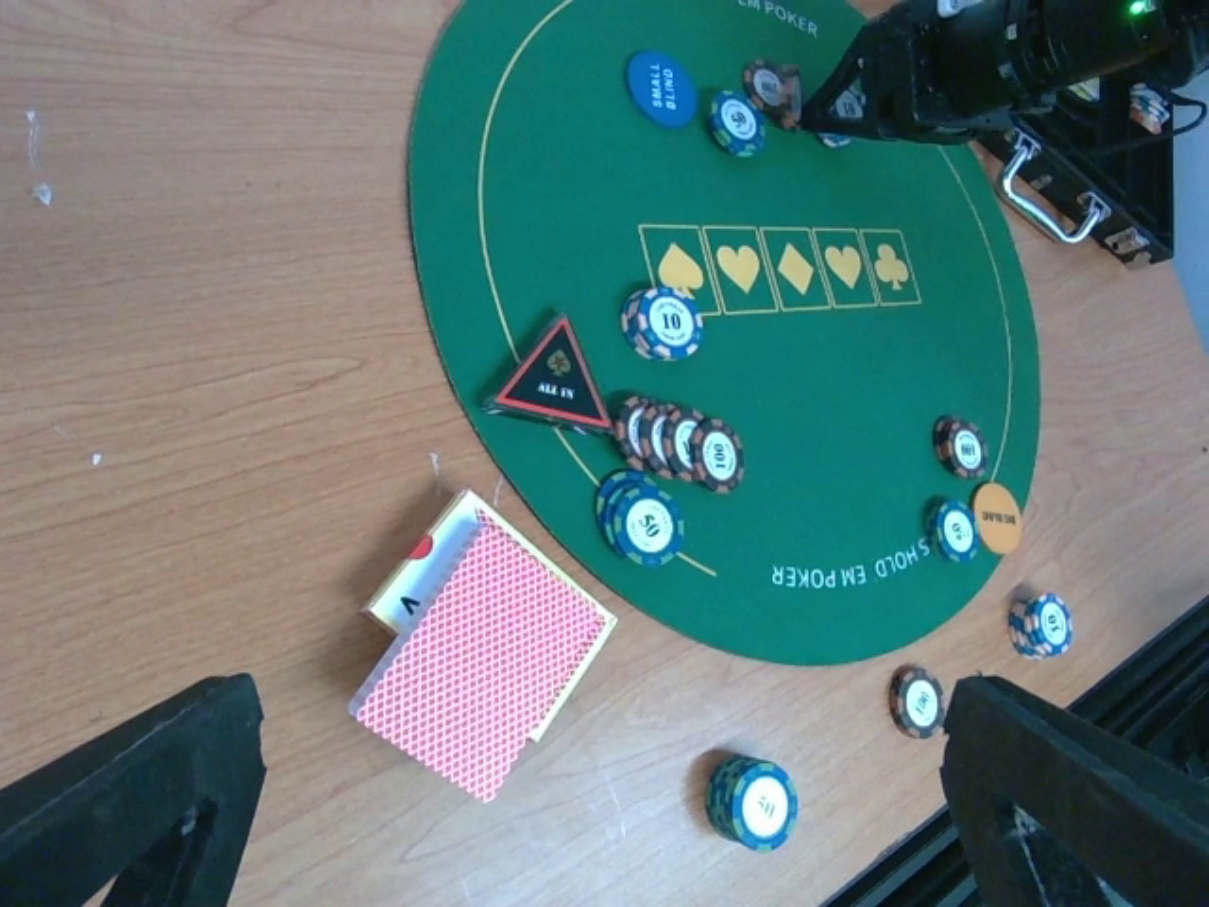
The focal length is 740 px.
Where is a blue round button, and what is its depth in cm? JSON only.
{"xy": [662, 85], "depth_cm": 44.1}
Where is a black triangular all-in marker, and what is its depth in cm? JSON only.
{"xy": [552, 388], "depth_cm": 35.6}
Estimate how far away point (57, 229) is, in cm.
28.4
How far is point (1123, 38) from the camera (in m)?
0.34
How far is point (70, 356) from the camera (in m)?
0.28
